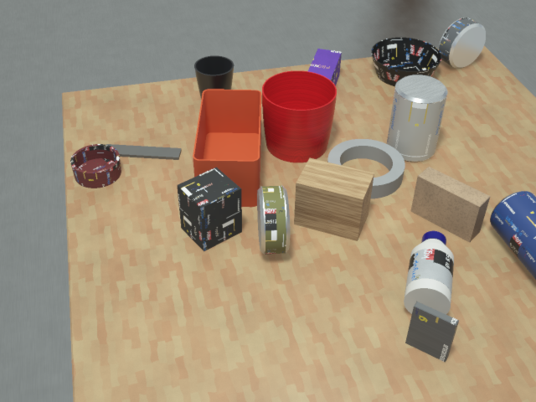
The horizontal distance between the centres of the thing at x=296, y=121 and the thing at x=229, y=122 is 11.6 cm.
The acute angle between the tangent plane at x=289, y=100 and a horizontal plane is 86°.
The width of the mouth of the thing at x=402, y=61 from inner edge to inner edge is 11.8 cm.
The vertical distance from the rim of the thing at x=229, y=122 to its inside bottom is 7.8 cm.
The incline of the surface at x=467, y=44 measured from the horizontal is 90°.
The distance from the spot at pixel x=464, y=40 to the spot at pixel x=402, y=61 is 11.5 cm.
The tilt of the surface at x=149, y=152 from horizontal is 2°.
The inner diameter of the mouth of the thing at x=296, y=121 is 10.5 cm.
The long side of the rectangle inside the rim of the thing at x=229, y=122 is 17.0 cm.
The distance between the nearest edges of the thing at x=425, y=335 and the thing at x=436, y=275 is 3.3 cm.
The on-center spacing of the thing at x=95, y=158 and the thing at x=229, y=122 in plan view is 19.3 cm.
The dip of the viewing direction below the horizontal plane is 41°.
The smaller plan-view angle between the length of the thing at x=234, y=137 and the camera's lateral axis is 89°.
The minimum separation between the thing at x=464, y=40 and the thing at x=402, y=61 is 0.5 cm.
